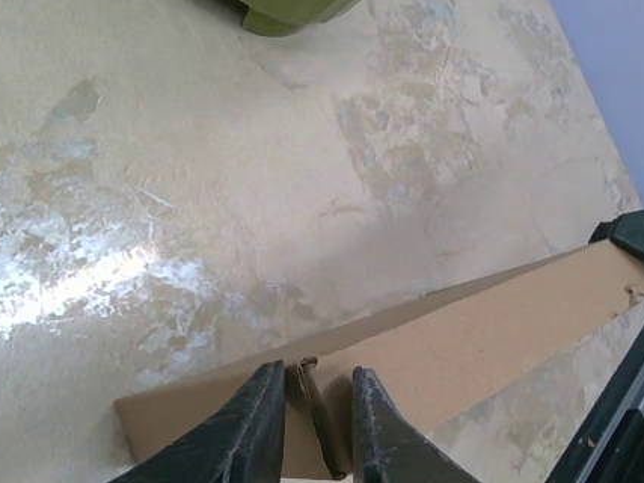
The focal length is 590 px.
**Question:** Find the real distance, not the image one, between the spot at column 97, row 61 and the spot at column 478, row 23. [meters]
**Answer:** 0.354 meters

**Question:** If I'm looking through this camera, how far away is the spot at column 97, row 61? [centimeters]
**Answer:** 28.4 centimeters

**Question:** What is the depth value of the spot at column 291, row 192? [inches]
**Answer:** 13.0 inches

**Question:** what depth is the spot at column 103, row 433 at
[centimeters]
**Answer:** 23.4 centimeters

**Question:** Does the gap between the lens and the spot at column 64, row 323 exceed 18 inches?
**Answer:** no

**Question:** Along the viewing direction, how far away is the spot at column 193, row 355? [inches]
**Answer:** 10.5 inches

